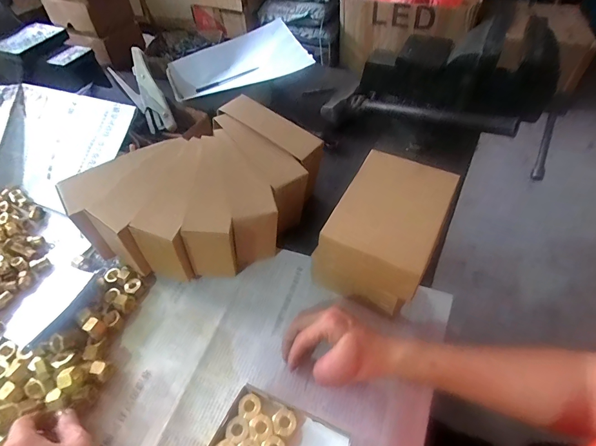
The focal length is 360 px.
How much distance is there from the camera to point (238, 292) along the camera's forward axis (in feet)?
1.63

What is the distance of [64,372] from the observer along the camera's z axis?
39.6cm

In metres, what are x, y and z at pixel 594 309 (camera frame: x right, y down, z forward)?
(0.919, 0.267, 1.126)

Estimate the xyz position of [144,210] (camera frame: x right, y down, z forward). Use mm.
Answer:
(-177, -14, 418)

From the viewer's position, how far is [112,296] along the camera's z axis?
483mm

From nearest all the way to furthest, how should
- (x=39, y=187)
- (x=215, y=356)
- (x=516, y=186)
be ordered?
(x=215, y=356)
(x=39, y=187)
(x=516, y=186)

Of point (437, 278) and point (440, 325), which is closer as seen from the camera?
point (440, 325)

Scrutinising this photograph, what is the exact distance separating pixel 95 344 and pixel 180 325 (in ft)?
0.32

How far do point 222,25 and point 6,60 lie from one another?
1.33 m

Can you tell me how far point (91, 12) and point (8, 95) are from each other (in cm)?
27.0

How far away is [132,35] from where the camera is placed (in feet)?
2.88

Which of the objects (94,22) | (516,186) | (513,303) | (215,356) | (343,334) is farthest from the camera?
(516,186)

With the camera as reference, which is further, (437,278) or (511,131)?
(437,278)

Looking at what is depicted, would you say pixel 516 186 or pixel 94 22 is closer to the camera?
pixel 94 22

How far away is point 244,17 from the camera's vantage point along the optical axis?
5.630 feet

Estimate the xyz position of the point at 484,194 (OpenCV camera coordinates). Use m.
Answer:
(0.822, -0.127, 1.604)

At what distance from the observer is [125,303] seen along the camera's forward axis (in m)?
0.47

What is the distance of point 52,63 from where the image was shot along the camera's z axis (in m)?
0.64

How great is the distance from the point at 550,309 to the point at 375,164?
1024 millimetres

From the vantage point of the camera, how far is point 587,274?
1.17 meters

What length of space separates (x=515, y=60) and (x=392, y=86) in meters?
0.19

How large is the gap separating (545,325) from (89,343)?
1.25 meters

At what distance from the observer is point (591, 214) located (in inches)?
66.24
